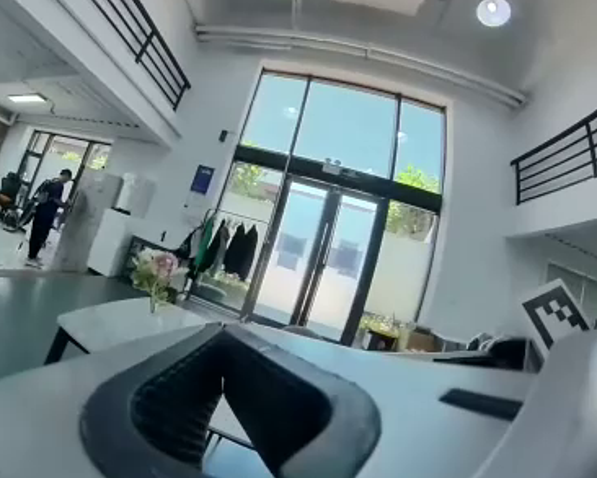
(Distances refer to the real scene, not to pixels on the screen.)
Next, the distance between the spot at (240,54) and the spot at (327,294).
4.85 meters.

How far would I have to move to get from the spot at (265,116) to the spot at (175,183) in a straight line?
2.10 meters.

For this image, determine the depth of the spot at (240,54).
4.09 meters.

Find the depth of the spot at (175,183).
3.74 meters.

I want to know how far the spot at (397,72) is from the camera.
4.21 meters.

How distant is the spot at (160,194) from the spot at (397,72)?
5.00 meters.

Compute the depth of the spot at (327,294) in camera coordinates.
4.14 meters.

